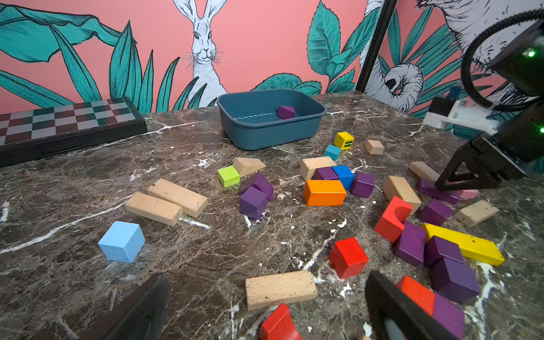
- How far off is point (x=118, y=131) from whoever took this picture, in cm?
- 39.5 cm
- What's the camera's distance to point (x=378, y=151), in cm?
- 47.0 cm
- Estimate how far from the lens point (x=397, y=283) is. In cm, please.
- 23.1 cm
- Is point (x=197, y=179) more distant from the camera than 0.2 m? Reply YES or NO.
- YES
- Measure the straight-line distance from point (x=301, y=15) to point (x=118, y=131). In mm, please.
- 574 mm
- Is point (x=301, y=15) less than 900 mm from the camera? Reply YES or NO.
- YES
